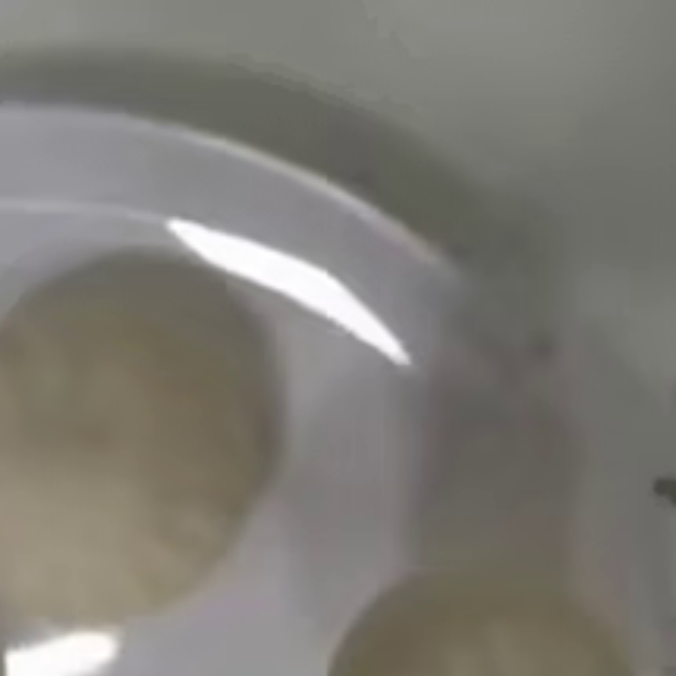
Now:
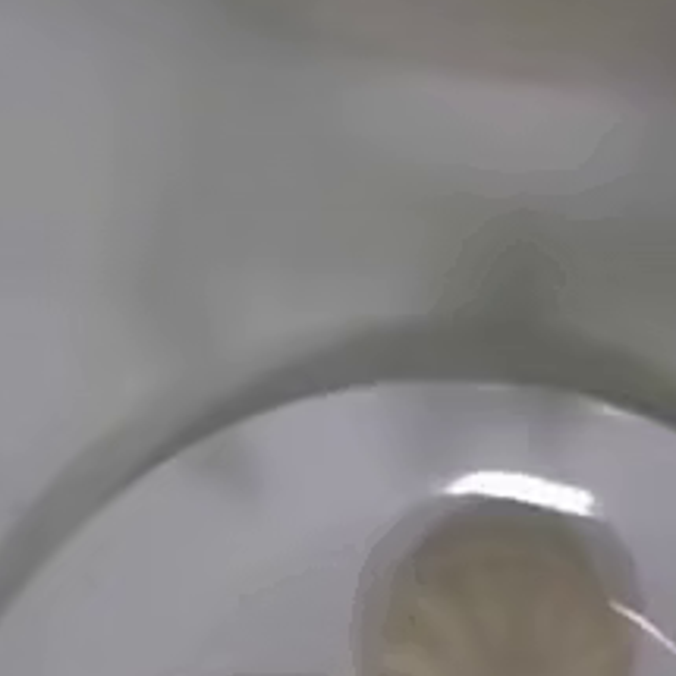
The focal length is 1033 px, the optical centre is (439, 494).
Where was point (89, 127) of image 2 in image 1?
out of view
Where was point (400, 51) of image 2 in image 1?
out of view
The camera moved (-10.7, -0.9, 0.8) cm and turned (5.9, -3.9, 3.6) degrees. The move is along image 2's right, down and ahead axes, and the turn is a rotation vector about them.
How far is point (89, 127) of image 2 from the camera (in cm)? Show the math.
Match in image 1: out of view, so can't triangulate
Depth by eye ≈ 31.0 cm
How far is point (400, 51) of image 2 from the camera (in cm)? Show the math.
Match in image 1: out of view, so can't triangulate
Depth by eye ≈ 32.2 cm
